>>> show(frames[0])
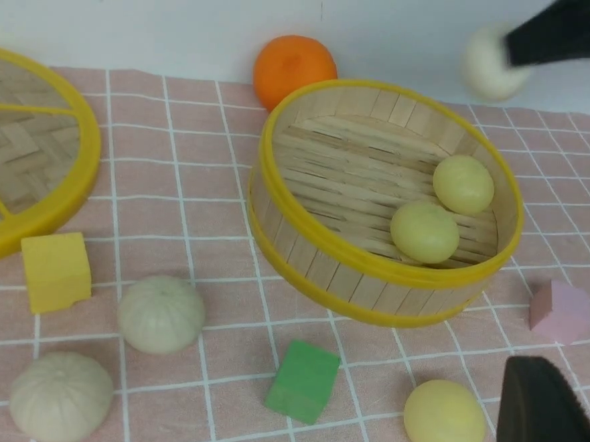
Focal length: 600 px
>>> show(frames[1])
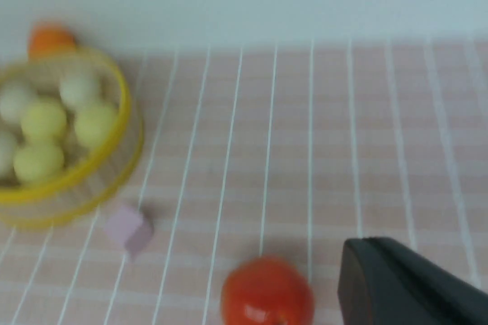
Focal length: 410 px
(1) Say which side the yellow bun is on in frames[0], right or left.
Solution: right
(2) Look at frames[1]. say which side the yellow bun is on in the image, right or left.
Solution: left
